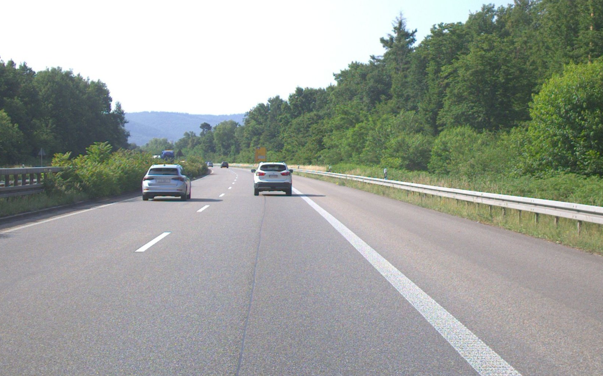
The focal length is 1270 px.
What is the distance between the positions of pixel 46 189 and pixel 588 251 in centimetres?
2234

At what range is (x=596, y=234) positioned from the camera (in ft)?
76.5

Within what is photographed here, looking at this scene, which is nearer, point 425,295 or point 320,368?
point 320,368

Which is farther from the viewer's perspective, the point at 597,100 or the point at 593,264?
the point at 597,100

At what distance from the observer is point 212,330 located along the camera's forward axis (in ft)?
38.1

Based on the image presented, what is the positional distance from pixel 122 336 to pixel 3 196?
22528 millimetres

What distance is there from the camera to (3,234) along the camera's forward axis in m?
26.2

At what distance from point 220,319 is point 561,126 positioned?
2884cm

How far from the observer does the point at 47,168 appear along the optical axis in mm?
41973

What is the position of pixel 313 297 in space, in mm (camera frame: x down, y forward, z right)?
(1248, 14523, 134)

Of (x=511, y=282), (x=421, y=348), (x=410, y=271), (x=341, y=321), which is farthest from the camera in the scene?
(x=410, y=271)

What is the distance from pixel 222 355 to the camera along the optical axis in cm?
1015

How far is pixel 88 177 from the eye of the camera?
4736 cm

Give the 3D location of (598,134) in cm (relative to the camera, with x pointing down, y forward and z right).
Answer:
(-159, 3760, 879)

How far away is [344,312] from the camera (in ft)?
43.2

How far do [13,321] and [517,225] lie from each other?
19609 mm

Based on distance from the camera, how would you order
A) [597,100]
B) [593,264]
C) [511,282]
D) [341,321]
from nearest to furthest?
1. [341,321]
2. [511,282]
3. [593,264]
4. [597,100]

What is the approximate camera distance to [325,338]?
11048mm

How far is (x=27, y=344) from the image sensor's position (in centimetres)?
1064

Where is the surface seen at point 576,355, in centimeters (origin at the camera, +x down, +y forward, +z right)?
(136, 1032, 223)

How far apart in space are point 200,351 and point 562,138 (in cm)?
3033

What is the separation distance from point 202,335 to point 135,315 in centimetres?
151

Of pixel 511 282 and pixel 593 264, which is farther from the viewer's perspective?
pixel 593 264
